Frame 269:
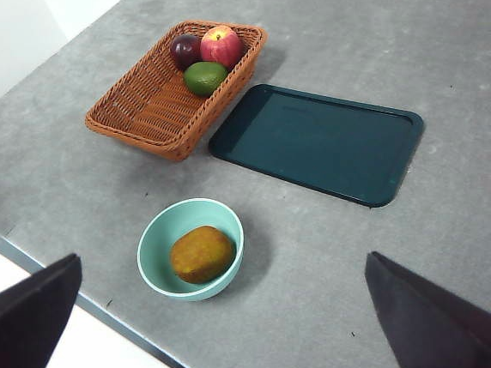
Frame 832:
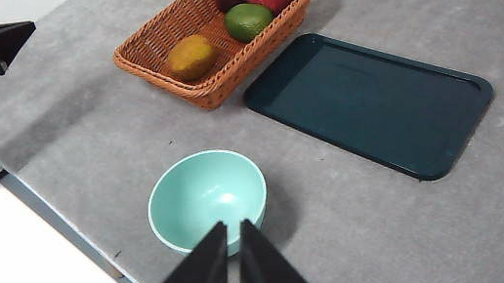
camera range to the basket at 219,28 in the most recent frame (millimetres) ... 700
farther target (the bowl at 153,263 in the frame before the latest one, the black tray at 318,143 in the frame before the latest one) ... black tray
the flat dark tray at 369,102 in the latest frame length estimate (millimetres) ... 270
